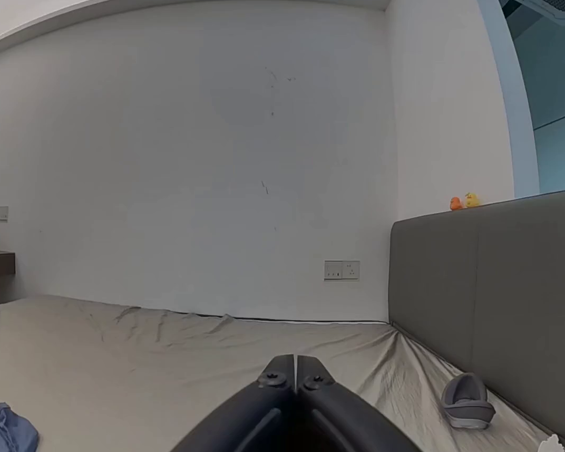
**Question:** What's the 3D distance pixel (x=134, y=132) to pixel (x=304, y=275)?
**Answer:** 3.9 feet

**Question:** What's the 3D distance pixel (x=504, y=271) to pixel (x=367, y=248)?
**Answer:** 2.8 feet

**Question:** What's the 3D distance pixel (x=138, y=357) to pixel (x=59, y=224)?
**Answer:** 3.6 feet

